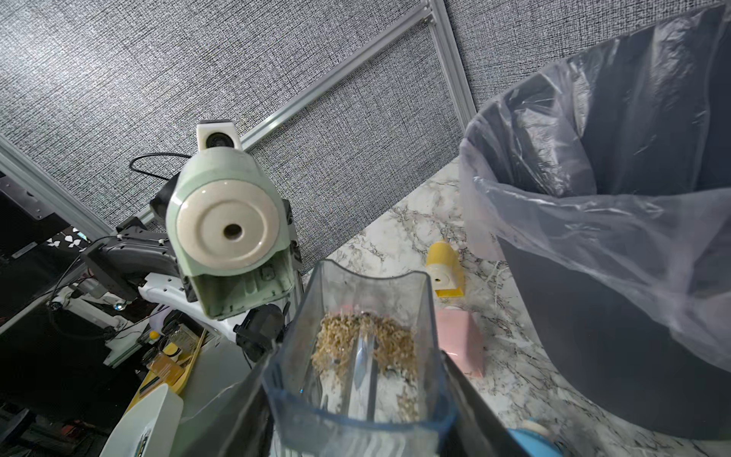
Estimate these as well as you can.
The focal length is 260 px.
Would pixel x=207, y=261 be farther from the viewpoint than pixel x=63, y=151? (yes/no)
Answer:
no
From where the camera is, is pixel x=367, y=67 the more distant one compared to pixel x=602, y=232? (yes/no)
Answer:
yes
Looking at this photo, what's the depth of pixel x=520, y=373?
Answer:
33.9 centimeters
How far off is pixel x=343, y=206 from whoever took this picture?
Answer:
84.4 centimeters
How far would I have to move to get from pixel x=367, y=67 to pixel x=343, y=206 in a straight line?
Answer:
39.2 centimeters
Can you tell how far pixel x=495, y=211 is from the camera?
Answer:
18.6 centimeters
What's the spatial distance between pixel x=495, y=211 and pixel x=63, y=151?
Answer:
89.5 centimeters
